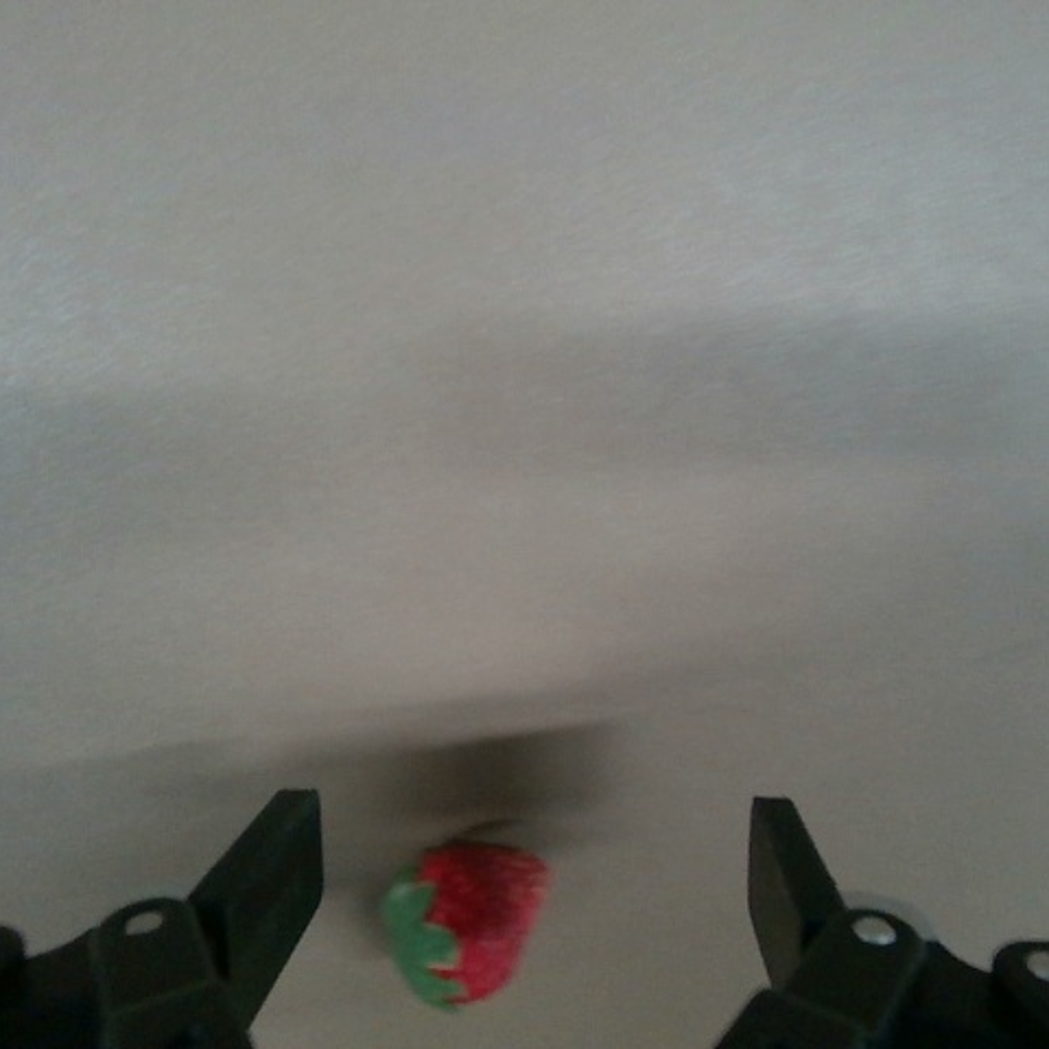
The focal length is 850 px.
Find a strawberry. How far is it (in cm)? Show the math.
Pixel: (462, 912)
Opposite edges: (389, 889), (522, 945)
Span in pixels = sqrt((522 - 389)^2 + (945 - 889)^2) = 144 px
Physical span ≈ 2.9 cm
Depth = focal length * physical span / span in pixels = 850 * 2.9 / 144 = 17.1 cm
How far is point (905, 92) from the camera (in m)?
0.17
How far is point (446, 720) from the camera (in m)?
0.18
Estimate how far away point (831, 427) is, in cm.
18.6
